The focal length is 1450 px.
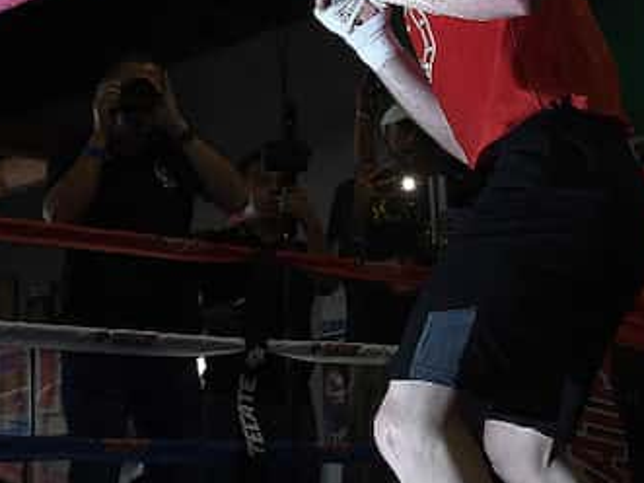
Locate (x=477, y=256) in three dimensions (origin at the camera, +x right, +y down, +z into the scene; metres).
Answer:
(0.20, 0.02, 1.89)

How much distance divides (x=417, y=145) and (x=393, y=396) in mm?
3048

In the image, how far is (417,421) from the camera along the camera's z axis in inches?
72.1

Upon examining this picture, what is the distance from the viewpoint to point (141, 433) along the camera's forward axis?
3947 millimetres

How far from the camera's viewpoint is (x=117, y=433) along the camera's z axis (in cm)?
387

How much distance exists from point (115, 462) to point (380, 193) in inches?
67.8

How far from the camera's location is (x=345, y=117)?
835 cm

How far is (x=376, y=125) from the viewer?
17.8 feet

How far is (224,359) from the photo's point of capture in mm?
4328

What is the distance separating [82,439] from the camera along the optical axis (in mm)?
3498

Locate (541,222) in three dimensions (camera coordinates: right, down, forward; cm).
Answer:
(28, -2, 189)

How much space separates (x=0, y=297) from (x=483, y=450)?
8128 mm

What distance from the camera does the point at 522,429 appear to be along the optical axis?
2062 millimetres

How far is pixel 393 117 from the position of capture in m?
4.70

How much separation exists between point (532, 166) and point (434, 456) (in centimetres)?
40

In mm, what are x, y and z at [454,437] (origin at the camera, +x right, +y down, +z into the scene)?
(166, 246, 1842)

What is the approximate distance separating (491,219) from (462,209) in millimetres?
101

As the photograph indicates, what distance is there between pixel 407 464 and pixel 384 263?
2526 millimetres
